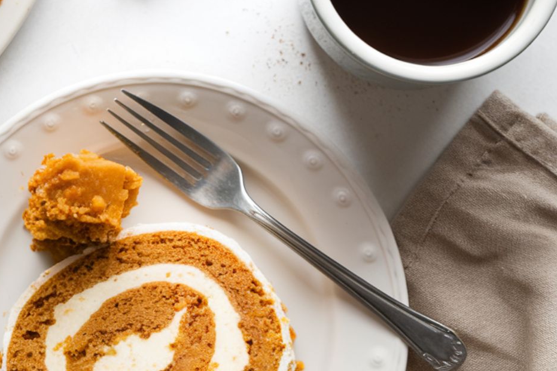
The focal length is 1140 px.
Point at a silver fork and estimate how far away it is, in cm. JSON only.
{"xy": [233, 195], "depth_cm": 46.1}
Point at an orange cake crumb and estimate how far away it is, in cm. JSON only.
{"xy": [79, 201], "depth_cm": 42.7}
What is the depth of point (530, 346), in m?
0.457
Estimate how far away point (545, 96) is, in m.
0.477
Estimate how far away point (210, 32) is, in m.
0.471
